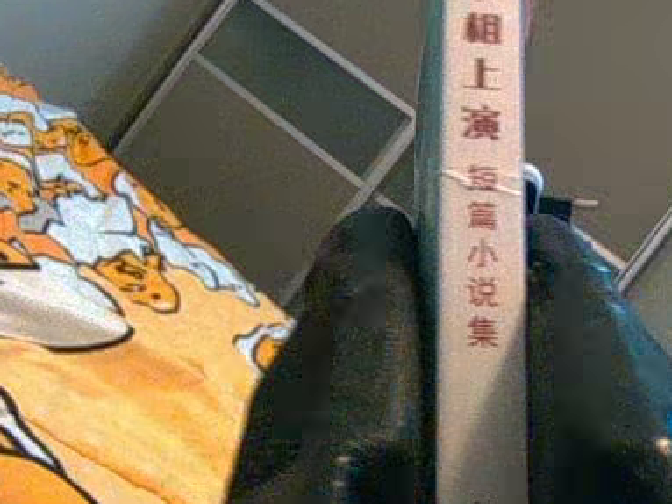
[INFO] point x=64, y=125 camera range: 1120 mm
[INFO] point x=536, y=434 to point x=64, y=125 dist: 1160 mm
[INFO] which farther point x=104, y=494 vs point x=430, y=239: point x=104, y=494
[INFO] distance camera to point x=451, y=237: 70 mm
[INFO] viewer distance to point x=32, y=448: 475 mm
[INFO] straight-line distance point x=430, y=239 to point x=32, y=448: 462 mm
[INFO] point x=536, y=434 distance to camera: 64 mm
